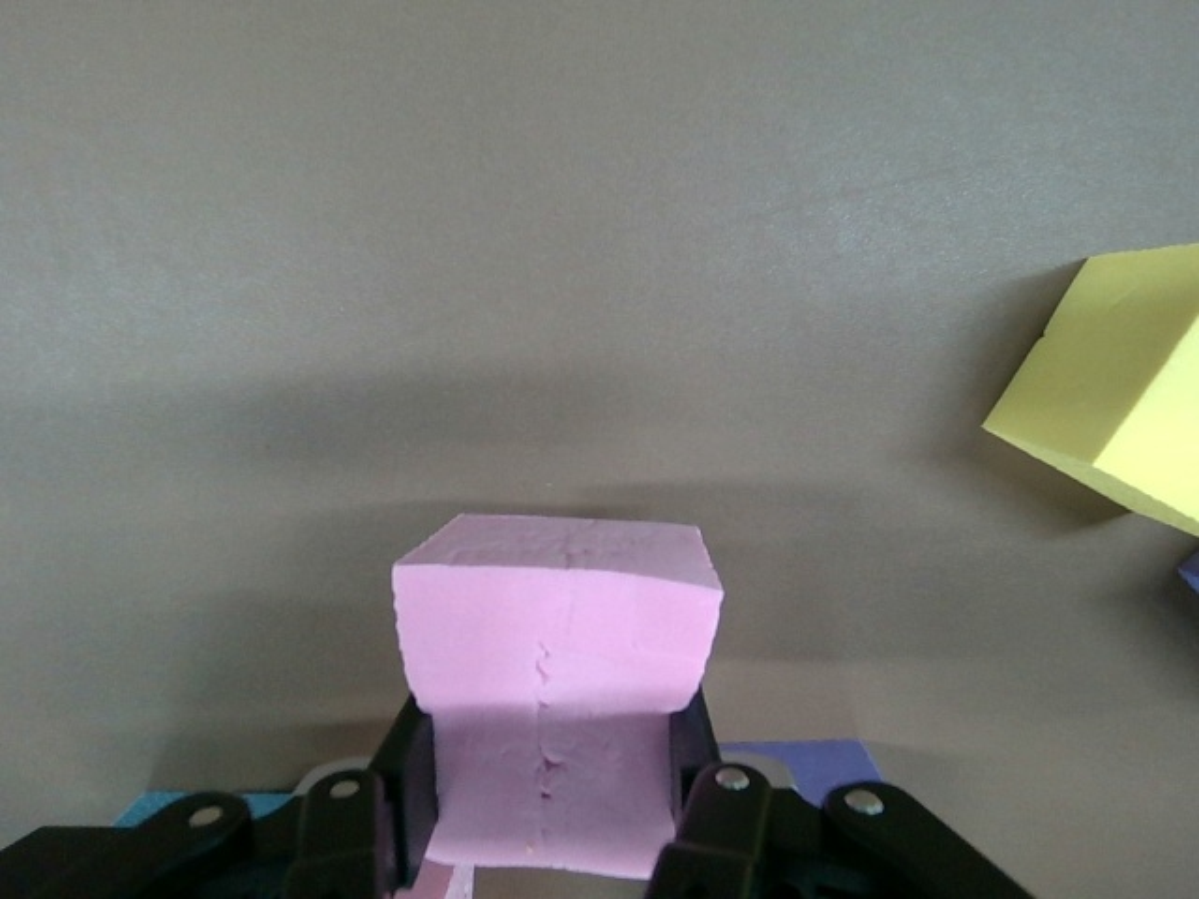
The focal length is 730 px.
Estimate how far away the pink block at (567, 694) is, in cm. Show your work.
Real span ≈ 5.2 cm
Opposite edges: (410, 682), (686, 703)
Span in the image = √((686 − 410)² + (703 − 682)²) = 277 px
Distance = focal length × real span ÷ span in the image = 730 × 5.2 ÷ 277 = 13.7 cm
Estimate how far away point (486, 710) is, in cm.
13.6
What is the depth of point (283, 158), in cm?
22.7
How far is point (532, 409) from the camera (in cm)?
23.8
